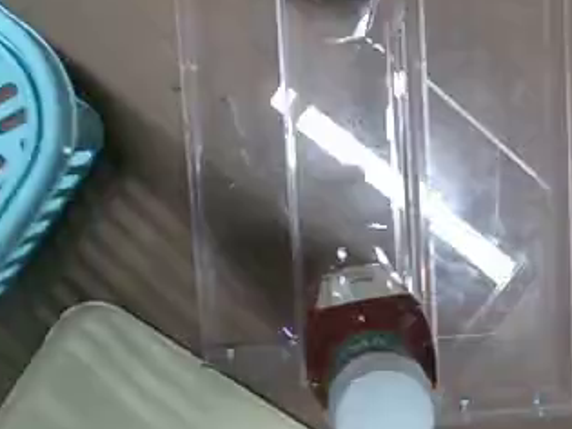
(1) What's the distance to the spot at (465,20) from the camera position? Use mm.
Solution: 515 mm.
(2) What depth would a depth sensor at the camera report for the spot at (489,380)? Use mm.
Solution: 528 mm.
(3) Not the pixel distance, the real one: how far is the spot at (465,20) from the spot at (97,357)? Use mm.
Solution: 371 mm.
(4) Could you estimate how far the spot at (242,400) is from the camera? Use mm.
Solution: 535 mm.
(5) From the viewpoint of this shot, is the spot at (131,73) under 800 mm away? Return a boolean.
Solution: True
